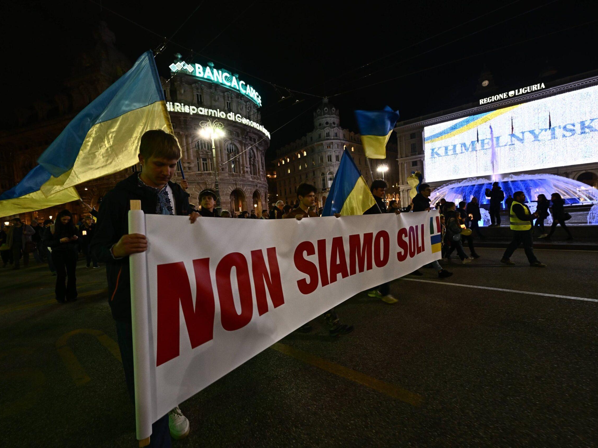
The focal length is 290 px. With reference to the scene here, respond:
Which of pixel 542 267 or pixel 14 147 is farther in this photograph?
pixel 14 147

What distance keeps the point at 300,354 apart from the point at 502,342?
2.11 meters

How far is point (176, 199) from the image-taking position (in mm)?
2157

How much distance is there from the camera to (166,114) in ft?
9.30

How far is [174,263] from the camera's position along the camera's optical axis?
1.82 m

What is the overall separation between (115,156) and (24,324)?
13.1ft

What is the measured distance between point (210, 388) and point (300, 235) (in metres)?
1.61

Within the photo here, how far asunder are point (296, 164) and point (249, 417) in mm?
79216

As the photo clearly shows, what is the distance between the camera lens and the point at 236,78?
44013 mm

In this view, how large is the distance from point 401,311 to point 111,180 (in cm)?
4518

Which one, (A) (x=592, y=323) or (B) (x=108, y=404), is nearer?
(B) (x=108, y=404)

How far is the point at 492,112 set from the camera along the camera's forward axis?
4288 cm

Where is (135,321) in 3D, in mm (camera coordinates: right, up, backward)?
(-826, -499, -1517)

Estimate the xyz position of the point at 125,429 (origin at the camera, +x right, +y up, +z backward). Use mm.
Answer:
(-1249, -1489, -2159)

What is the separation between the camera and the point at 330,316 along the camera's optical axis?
3.54 meters

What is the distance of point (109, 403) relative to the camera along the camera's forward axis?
8.13 ft

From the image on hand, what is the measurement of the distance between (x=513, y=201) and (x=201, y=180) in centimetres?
3846

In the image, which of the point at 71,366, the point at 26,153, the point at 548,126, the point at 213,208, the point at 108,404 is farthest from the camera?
the point at 26,153

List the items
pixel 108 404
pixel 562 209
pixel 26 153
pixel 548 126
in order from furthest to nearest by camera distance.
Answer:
pixel 26 153 > pixel 548 126 > pixel 562 209 > pixel 108 404

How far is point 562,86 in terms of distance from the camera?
40186 mm

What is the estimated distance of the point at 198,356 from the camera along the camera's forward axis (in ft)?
6.25

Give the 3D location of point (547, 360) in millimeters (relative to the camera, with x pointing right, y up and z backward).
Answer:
(2251, -1240, -2554)

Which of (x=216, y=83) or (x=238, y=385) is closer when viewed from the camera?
(x=238, y=385)
